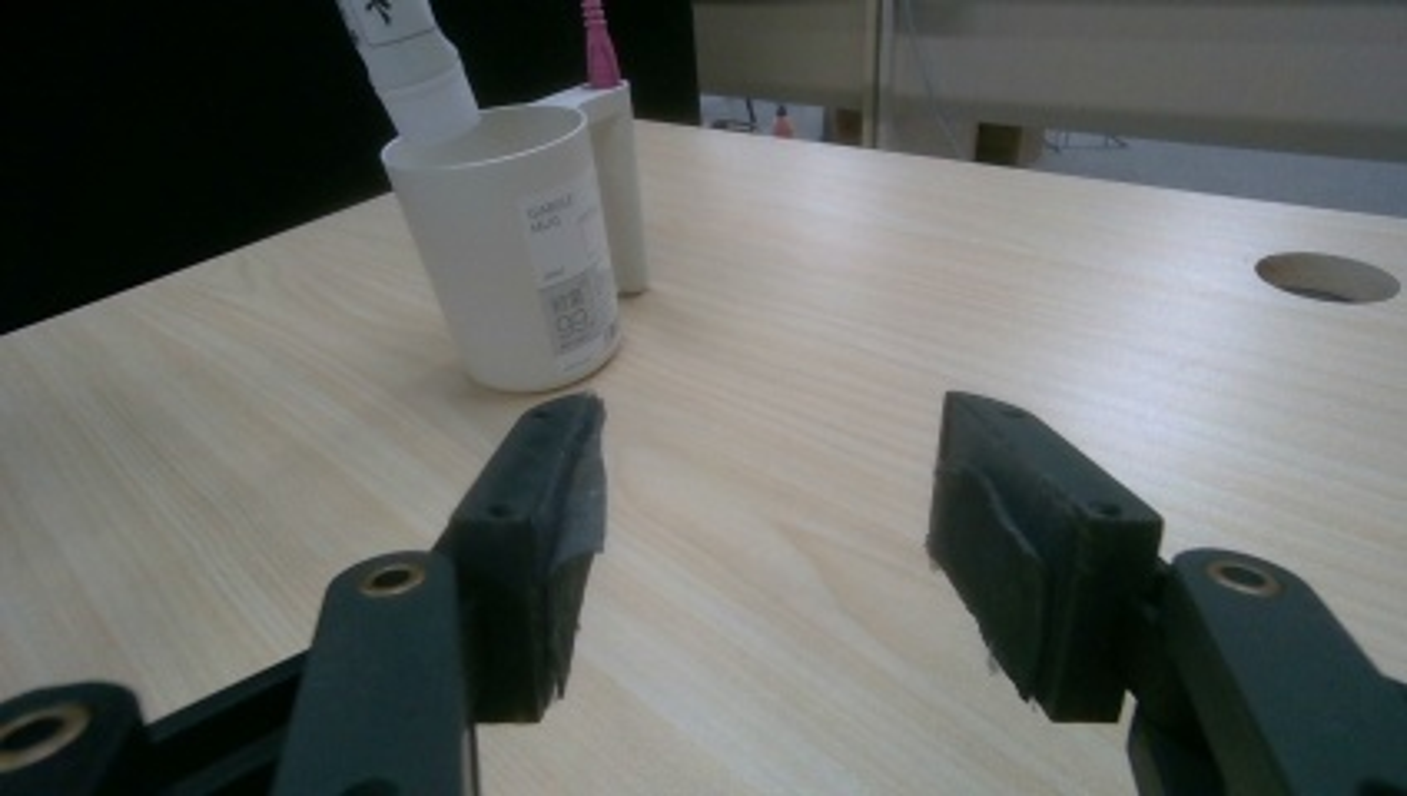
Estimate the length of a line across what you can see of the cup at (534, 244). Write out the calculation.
True size ≈ 6.7 cm
Edges: (432, 278), (602, 222)
Size in pixels = √((602 - 432)² + (278 - 222)²) = 179 px
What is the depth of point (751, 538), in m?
0.22
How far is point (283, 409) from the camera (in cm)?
30.4
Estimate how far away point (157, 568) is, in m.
0.23
